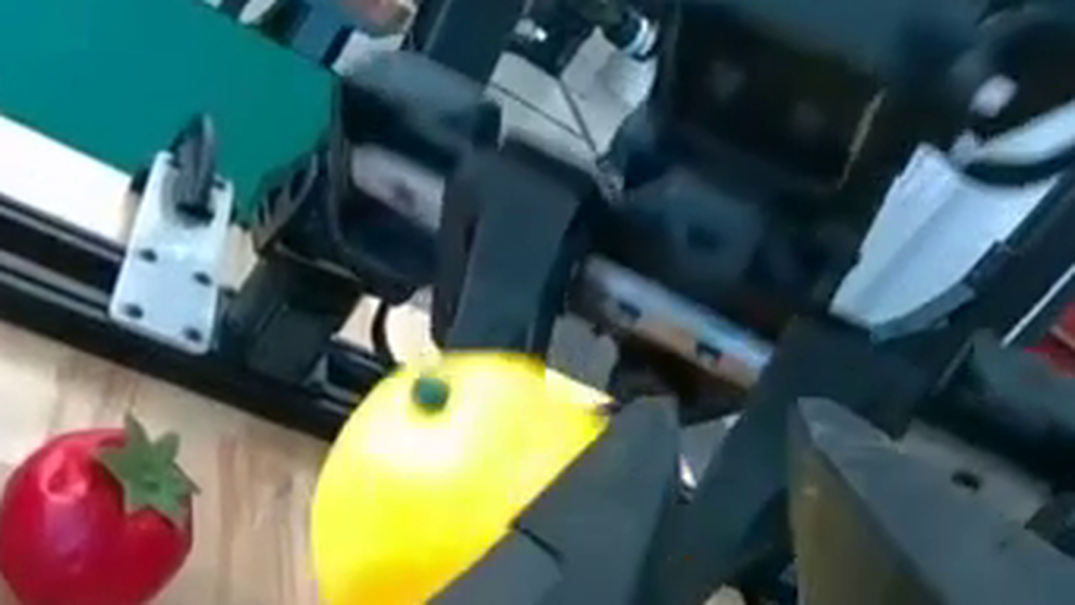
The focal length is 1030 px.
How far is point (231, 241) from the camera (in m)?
0.633
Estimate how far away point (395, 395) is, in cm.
15.6
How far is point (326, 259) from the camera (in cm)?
50.9
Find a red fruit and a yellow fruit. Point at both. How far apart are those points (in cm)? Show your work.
Red fruit: at (89, 534), depth ≈ 35.7 cm
Yellow fruit: at (474, 423), depth ≈ 14.9 cm
Offset in the image plane ≈ 18.6 cm
Depth offset = 35.7 - 14.9 = 20.8 cm
Total distance = sqrt(offset in the image plane^2 + depth offset^2) = sqrt(18.6^2 + 20.8^2) = 27.9 cm
